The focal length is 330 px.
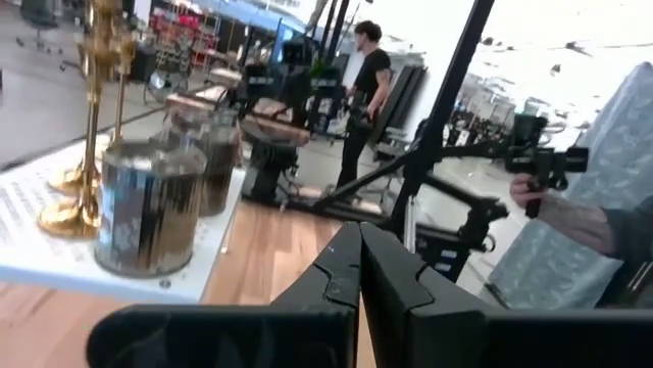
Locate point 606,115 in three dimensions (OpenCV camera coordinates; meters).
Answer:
(1.707, -0.442, 2.007)

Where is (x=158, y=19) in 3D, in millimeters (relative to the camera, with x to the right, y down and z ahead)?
(-2258, -2217, 4350)

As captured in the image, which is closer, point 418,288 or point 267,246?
point 418,288

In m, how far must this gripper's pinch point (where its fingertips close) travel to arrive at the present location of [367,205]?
0.933

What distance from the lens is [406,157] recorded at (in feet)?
2.843

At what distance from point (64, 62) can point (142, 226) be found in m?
6.100

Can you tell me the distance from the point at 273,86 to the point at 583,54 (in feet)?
14.977

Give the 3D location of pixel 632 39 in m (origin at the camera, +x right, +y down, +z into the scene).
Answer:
(3.226, -1.567, 3.485)

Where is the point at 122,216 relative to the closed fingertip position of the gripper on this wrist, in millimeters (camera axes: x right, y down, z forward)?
(-163, 3, 134)

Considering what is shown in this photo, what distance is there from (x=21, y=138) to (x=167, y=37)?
2449 mm

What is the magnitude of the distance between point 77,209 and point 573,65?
16.178 ft

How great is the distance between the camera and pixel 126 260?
0.254 m

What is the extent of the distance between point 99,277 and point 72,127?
11.907 ft

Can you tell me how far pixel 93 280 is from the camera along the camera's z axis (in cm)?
24.7

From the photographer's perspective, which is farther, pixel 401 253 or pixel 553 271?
pixel 553 271

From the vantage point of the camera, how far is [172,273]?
278 mm

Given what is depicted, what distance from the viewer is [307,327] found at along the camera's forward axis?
0.115ft

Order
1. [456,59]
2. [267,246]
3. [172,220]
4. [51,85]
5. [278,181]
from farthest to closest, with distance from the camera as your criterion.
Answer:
1. [51,85]
2. [278,181]
3. [456,59]
4. [267,246]
5. [172,220]

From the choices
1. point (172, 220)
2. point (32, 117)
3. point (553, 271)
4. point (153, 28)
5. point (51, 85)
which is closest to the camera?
point (172, 220)

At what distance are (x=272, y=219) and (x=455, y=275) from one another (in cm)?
58.7

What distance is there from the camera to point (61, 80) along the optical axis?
13.601ft

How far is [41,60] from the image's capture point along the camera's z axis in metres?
4.646

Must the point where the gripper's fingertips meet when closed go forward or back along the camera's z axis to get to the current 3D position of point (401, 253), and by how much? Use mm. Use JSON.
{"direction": "back", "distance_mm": 27}

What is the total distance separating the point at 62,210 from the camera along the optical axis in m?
0.302

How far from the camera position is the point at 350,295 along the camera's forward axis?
2.54 inches

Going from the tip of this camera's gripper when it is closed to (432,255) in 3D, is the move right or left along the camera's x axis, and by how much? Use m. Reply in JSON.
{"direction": "right", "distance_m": 0.292}

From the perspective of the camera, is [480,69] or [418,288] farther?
[480,69]
